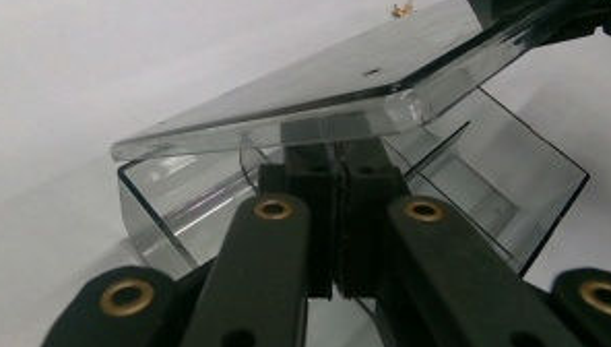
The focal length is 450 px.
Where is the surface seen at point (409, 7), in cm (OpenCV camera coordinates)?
(8.4, -13.4, 35.7)

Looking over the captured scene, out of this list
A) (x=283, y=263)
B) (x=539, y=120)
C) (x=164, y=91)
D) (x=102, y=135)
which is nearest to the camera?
(x=283, y=263)

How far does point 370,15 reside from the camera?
336mm

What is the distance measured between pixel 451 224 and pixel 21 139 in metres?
0.197

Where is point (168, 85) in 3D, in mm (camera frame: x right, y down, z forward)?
(-75, -48, 240)

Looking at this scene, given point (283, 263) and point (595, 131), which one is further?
point (595, 131)

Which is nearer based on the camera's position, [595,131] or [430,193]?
[430,193]

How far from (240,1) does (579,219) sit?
0.257 metres

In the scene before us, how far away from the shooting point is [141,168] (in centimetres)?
16.2

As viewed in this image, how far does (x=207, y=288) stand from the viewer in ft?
0.196

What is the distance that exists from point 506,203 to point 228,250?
228 millimetres

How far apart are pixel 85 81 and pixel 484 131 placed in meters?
0.215

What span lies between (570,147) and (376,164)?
0.923ft

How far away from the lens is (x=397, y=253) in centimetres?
7.2

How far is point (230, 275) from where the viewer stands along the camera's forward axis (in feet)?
0.203

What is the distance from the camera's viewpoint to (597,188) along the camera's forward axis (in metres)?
0.296

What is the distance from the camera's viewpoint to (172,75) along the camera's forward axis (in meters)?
0.245

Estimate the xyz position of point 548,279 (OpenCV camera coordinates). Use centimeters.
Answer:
(12.6, 5.5, 23.9)

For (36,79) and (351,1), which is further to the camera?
(351,1)

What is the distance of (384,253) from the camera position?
80 mm

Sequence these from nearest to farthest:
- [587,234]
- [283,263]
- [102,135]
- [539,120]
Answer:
[283,263] < [102,135] < [587,234] < [539,120]

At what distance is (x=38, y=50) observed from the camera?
229 millimetres

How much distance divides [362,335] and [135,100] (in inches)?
6.21
